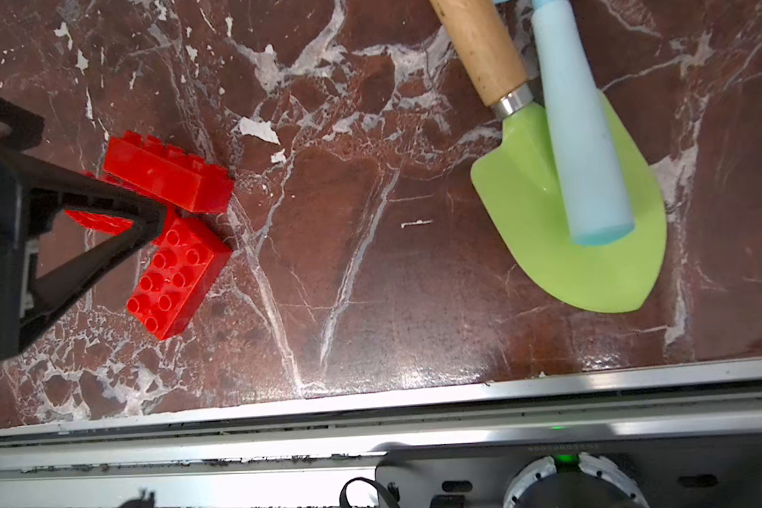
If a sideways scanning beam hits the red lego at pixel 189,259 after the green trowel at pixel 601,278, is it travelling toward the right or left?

left

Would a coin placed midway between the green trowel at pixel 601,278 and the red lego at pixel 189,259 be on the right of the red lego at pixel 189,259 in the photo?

yes

